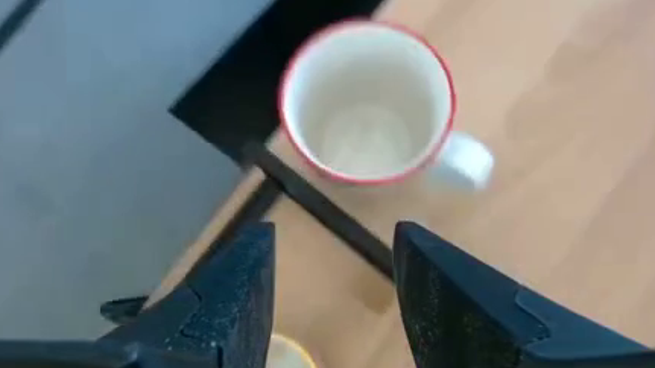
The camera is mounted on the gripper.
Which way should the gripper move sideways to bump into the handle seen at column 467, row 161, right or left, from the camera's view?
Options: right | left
right
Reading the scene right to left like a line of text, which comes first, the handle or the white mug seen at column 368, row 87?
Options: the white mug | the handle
the handle
